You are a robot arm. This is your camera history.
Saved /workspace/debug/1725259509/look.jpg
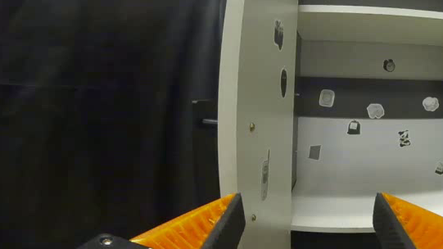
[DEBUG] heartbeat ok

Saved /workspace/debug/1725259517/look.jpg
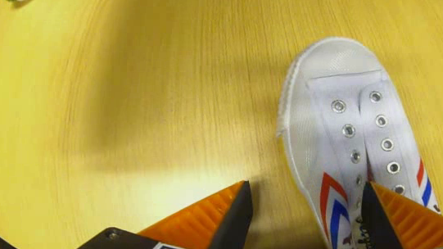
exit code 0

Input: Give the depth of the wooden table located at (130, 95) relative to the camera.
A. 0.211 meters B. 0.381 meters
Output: A
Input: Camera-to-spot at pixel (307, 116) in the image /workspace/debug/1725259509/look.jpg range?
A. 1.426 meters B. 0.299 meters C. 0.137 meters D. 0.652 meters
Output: D
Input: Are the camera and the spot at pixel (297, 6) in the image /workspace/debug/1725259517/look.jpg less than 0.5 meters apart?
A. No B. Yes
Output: B
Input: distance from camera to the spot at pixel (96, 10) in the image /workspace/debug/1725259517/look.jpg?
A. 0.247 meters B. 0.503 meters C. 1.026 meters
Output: A
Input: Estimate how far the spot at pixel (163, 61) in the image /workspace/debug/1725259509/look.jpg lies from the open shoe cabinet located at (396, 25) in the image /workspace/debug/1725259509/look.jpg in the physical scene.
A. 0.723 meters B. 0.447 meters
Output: A
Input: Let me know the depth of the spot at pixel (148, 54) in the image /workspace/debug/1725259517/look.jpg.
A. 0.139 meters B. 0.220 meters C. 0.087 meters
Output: B
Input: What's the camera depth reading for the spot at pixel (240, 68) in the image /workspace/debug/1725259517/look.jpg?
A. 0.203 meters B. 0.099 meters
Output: A
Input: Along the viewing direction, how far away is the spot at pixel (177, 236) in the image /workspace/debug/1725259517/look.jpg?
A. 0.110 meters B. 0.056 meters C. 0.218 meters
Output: A
